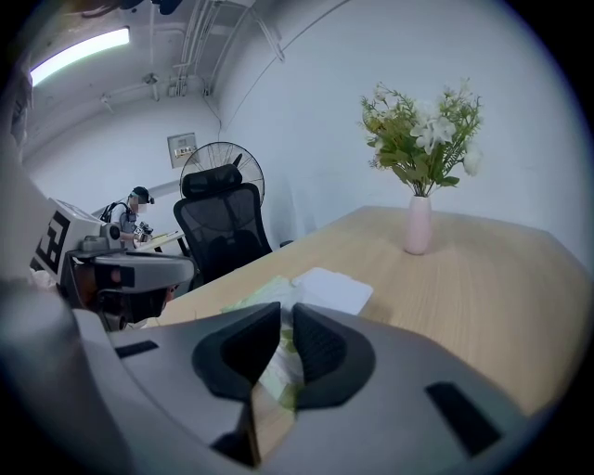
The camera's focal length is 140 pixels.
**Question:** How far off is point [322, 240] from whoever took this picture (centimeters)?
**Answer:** About 41.7 centimeters.

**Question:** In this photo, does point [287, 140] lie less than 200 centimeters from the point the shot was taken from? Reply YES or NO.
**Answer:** YES

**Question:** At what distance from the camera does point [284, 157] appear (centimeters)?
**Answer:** Maybe 111.8 centimeters.

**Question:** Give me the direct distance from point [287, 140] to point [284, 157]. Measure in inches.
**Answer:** Close to 5.7 inches.

